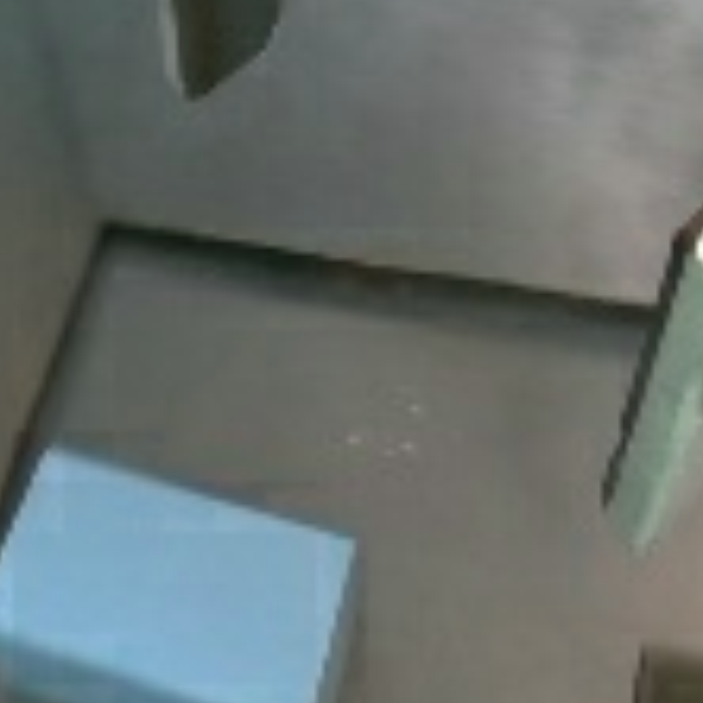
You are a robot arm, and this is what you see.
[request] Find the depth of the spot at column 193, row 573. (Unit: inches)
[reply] Close to 11.1 in.
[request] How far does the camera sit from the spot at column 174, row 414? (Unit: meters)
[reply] I'd say 0.351 m.
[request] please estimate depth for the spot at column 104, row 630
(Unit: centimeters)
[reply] 27.5 cm or so.
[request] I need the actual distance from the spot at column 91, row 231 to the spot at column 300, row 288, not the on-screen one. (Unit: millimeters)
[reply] The distance is about 82 mm.
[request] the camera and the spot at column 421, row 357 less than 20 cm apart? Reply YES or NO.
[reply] NO.
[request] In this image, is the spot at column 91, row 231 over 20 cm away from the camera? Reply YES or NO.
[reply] YES.
